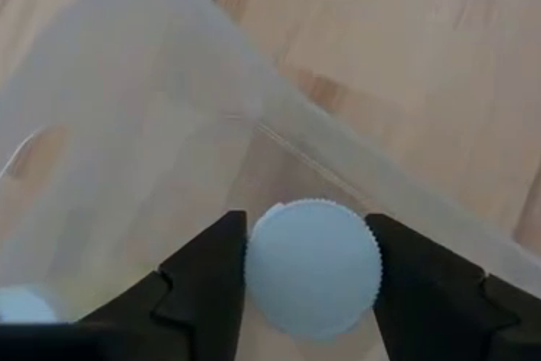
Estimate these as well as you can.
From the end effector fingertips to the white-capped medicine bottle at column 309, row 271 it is 16 mm.
